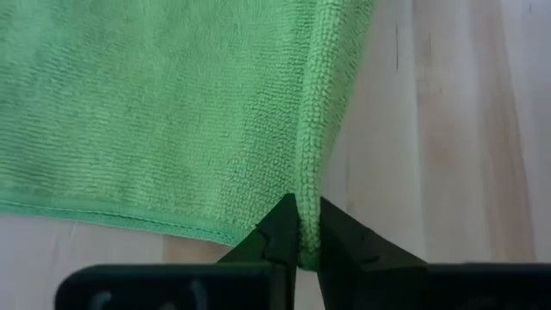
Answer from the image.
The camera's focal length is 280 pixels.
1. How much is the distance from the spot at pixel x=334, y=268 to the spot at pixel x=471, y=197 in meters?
0.135 meters
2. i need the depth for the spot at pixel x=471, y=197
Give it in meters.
0.162 meters
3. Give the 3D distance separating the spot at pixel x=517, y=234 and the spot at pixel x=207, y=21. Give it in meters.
0.215 meters
